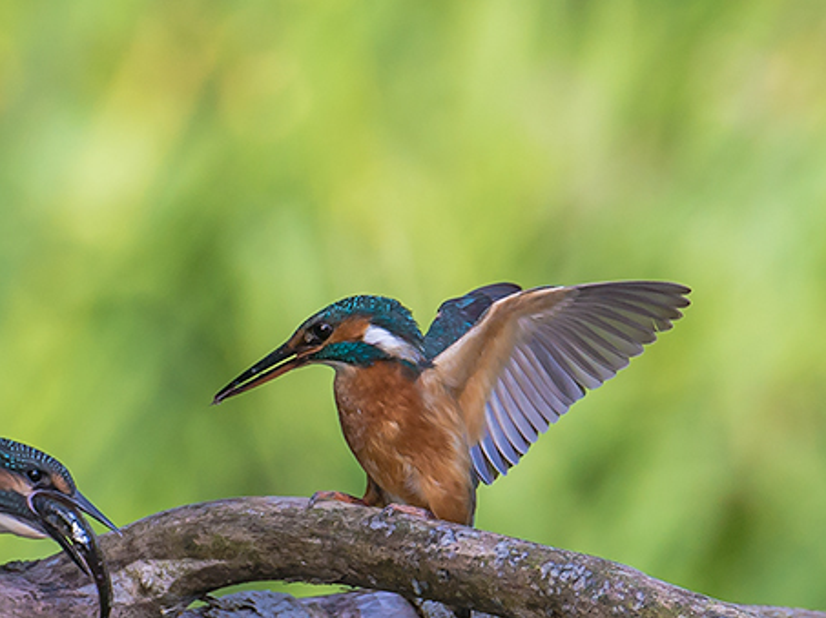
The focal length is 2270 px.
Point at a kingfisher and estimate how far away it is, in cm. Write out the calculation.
Position in the image: (464, 380)
Edges: (216, 401), (686, 303)
Apparent size = √((686 - 216)² + (401 - 303)²) = 480 px
Real size ≈ 11.7 cm
Distance from the camera = focal length · real size / apparent size = 2270 · 11.7 / 480 = 55.3 cm
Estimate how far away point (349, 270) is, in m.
0.908
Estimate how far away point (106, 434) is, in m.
0.920
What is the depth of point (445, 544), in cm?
51.1
